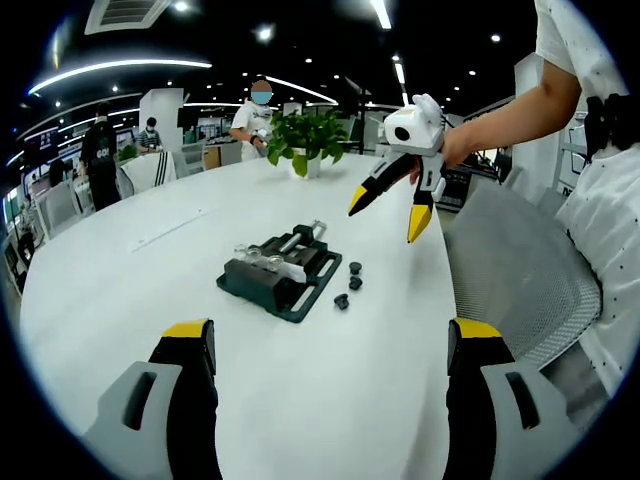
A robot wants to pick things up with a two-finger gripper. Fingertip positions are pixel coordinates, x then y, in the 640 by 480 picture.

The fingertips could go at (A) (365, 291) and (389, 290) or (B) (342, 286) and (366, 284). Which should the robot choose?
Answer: B

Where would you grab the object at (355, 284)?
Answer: [[341, 284], [368, 287]]

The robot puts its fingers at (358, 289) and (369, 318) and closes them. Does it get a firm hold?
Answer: No

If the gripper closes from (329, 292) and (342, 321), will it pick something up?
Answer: No

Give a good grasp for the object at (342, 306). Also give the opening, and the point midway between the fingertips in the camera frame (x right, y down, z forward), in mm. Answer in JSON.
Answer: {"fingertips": [[325, 302], [356, 306]], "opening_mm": 39, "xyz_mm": [16, 87, 248]}

